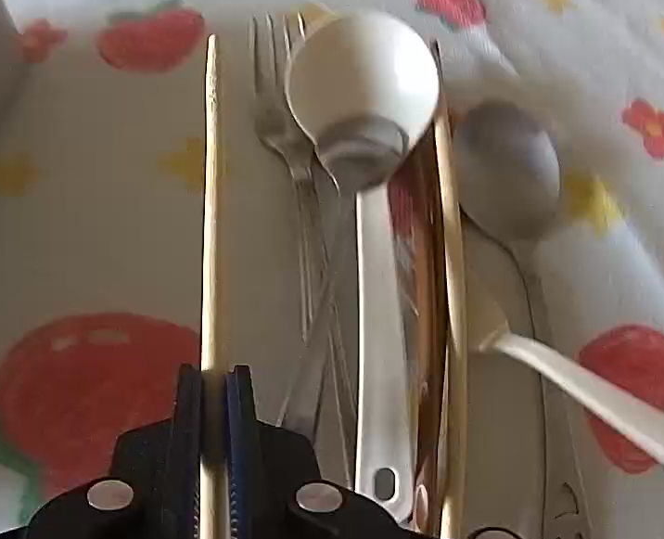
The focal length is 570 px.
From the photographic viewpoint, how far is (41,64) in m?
0.218

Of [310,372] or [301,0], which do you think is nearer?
[310,372]

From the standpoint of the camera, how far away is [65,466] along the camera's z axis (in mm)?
142

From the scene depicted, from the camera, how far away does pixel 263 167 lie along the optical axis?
7.72 inches

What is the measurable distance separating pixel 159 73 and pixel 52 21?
0.076 m

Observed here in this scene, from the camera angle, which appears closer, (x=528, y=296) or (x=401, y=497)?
(x=401, y=497)

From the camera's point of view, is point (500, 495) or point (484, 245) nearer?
point (500, 495)

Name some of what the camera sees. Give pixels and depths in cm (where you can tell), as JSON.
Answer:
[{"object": "wooden chopstick", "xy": [212, 212]}, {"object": "white ladle", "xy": [370, 101], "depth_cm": 20.4}, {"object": "metal spoon", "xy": [509, 171], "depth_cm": 18.9}, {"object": "fork", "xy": [282, 120], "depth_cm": 20.7}, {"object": "white spoon", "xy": [634, 417]}]

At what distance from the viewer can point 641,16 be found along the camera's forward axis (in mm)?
266

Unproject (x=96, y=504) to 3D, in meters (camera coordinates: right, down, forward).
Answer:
(-0.033, 0.035, 0.074)

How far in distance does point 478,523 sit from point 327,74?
159 millimetres

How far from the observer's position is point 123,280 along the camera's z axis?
172 mm

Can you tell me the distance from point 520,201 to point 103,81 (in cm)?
17.0

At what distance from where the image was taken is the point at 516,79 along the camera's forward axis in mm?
228

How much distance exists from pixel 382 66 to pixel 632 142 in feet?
0.373

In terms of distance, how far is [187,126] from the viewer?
203mm

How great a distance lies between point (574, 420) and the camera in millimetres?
160

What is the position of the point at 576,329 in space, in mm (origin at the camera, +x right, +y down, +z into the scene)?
(81, 20, 175)
